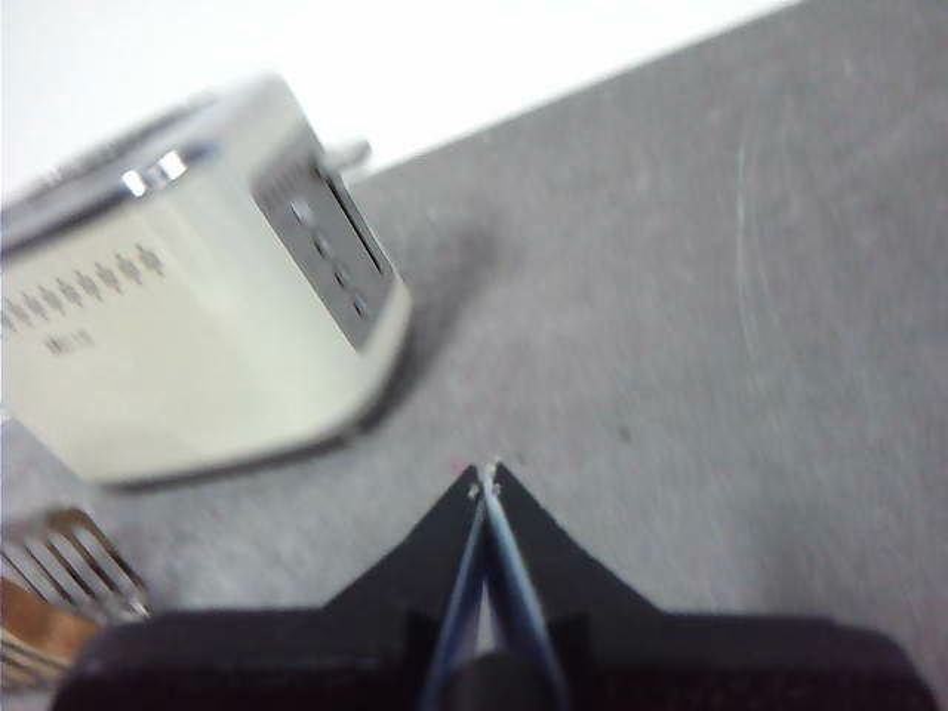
Do I correct left or right to get aligned with the toaster?
=> left
With 120 mm more along my pointing direction, would I still be short of the toaster? Answer yes or no.
=> Yes.
